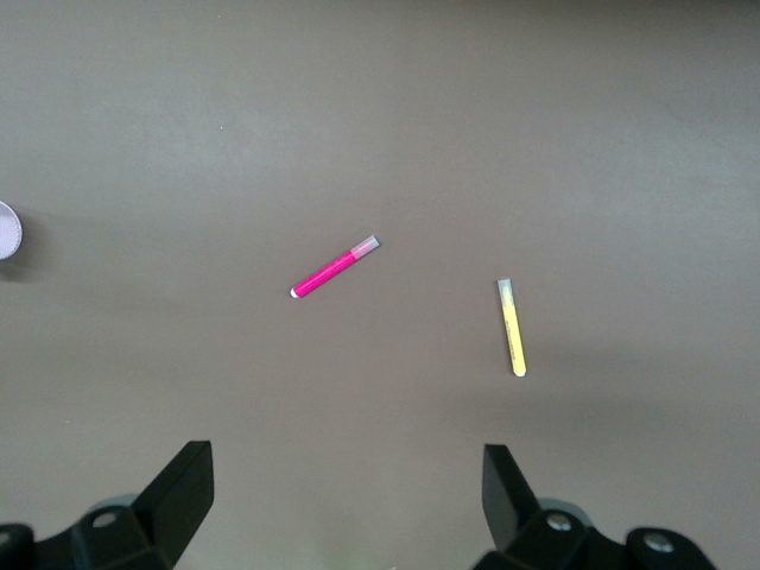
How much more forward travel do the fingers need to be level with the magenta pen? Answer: 17.4 in
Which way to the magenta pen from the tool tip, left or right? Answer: Left
